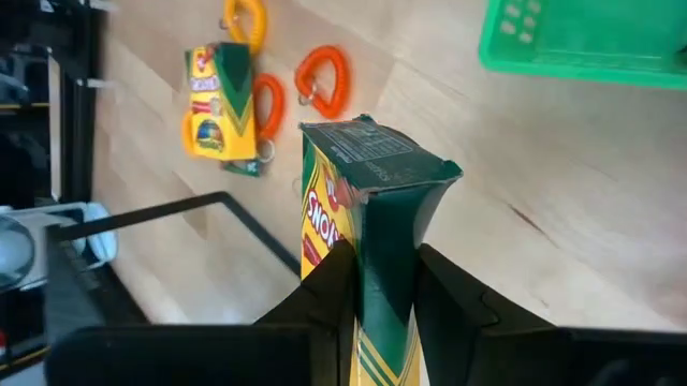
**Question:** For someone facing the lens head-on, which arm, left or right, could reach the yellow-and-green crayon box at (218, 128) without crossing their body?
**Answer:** Right.

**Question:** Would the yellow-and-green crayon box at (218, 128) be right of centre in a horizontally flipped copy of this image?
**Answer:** Yes.

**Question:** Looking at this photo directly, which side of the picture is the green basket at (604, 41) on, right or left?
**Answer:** Right.

